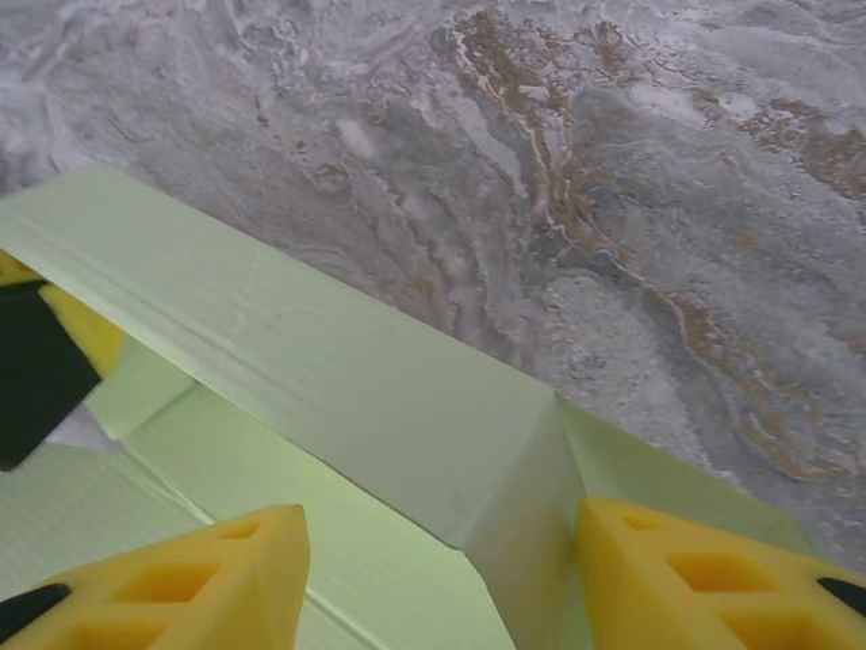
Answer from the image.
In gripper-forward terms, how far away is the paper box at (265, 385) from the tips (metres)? 0.012 m
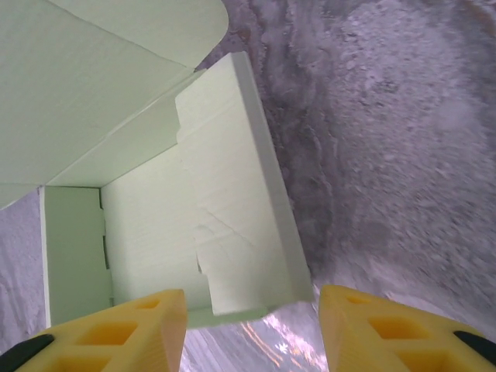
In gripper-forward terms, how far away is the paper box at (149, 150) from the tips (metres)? 0.108 m
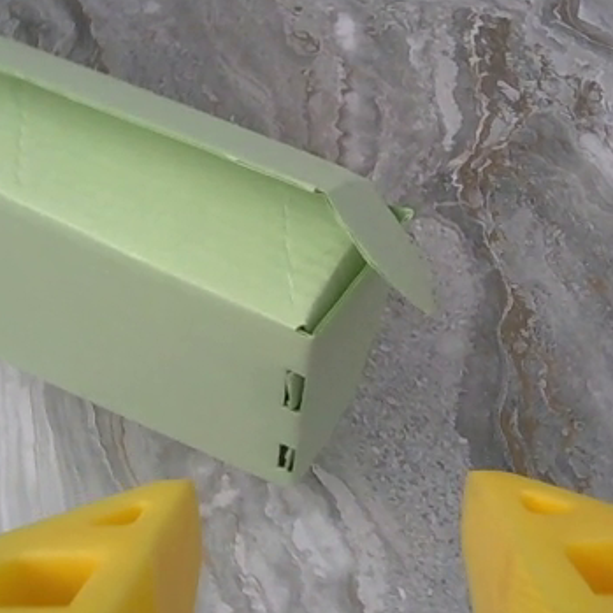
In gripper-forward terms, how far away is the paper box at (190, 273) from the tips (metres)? 0.051 m
